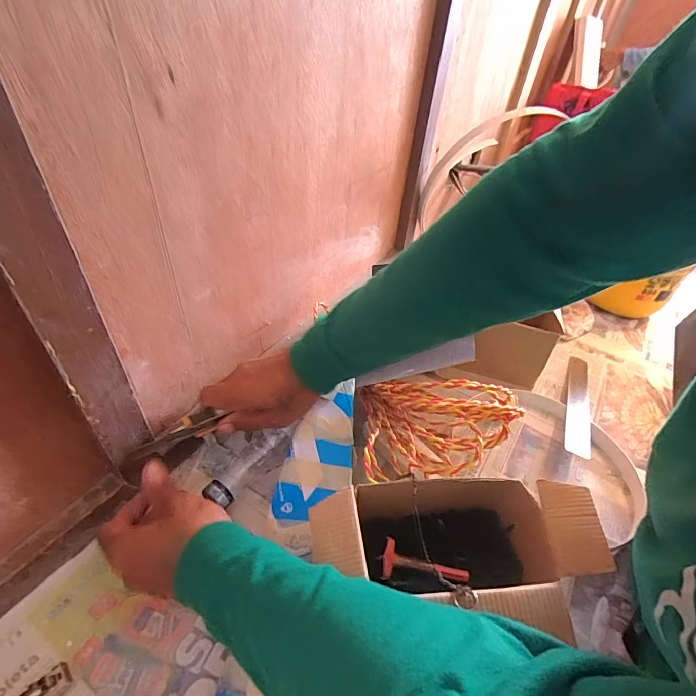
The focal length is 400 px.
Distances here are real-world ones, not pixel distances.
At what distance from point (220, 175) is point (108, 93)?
0.106 m

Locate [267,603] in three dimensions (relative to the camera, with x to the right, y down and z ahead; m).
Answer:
(-0.048, 0.152, 0.235)

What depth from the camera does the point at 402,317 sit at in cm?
35.4

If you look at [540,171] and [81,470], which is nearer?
[540,171]

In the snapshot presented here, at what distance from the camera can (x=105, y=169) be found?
27.7cm

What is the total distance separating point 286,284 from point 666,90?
0.390 m

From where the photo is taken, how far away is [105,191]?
11.14 inches

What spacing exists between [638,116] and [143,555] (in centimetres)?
45.2

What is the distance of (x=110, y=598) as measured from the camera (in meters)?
0.344

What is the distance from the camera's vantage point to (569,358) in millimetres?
639

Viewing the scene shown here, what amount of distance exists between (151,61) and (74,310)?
0.575ft

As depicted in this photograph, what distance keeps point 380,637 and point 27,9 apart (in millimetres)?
369

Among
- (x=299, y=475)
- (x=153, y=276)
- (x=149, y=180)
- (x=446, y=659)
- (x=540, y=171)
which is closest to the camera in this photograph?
(x=446, y=659)

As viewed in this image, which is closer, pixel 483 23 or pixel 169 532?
pixel 169 532

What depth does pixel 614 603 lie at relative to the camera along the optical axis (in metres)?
0.377

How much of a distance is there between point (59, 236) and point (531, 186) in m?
0.309

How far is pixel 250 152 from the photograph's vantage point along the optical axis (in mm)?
373

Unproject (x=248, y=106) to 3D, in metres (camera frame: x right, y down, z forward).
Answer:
(-0.086, -0.207, 0.350)

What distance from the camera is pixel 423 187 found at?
693 millimetres

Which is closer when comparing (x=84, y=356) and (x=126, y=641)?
(x=84, y=356)

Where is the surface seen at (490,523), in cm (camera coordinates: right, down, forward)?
(13.9, 17.2, 38.6)

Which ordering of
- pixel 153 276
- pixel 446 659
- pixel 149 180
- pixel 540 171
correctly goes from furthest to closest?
pixel 153 276 → pixel 149 180 → pixel 540 171 → pixel 446 659

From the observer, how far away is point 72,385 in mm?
296
